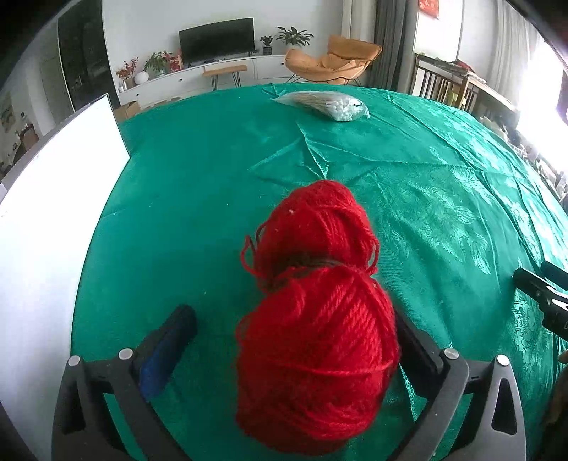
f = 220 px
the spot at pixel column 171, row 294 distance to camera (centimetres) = 12
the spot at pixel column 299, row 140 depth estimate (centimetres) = 22
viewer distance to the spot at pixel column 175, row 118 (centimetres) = 29
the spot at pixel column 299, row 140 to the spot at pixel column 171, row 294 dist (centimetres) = 19
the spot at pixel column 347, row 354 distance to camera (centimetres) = 6
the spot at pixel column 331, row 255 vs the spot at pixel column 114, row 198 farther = spot at pixel column 114, row 198
